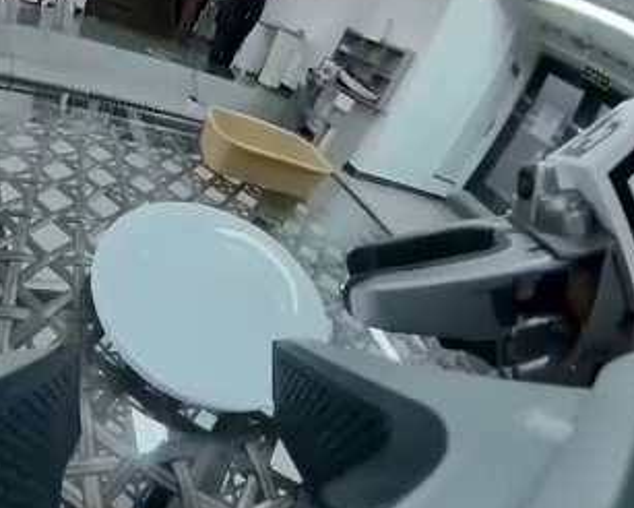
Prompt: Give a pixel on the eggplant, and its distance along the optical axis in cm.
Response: Not found.

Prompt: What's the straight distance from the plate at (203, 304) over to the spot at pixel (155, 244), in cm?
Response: 5.2cm.

